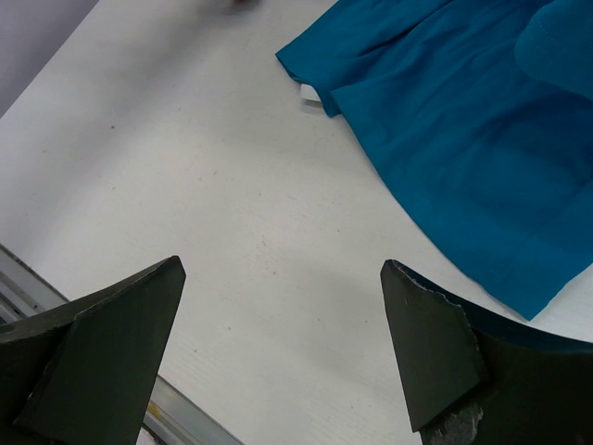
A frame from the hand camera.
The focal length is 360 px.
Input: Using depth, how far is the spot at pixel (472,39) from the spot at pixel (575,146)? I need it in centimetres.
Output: Roughly 16 cm.
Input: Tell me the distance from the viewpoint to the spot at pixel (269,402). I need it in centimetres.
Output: Roughly 30 cm.
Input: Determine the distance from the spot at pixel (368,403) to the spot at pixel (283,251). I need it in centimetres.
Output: Roughly 15 cm.
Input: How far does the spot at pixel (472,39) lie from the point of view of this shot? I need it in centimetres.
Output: Roughly 37 cm.
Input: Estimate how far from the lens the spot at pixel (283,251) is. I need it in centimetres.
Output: Roughly 35 cm.
